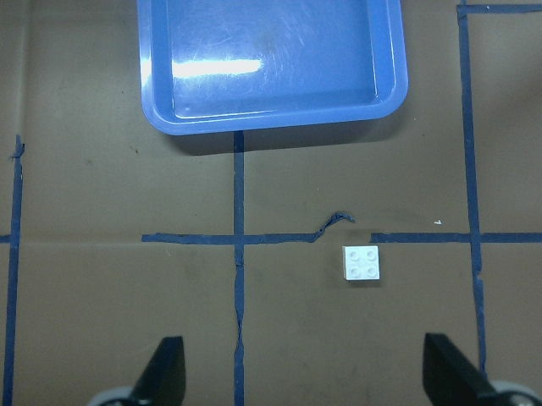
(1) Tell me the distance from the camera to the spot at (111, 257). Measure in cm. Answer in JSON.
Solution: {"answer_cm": 41.1}
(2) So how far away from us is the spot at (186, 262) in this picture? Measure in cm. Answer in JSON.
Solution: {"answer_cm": 40.7}
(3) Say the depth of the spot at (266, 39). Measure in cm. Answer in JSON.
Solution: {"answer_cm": 42.3}
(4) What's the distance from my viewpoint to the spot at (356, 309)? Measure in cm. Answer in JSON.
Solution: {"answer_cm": 39.5}
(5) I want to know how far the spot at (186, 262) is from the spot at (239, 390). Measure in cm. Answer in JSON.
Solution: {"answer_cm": 13.8}
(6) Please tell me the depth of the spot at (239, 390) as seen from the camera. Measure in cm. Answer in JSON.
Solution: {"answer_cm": 39.3}
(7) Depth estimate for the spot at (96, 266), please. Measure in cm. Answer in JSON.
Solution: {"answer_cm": 41.1}
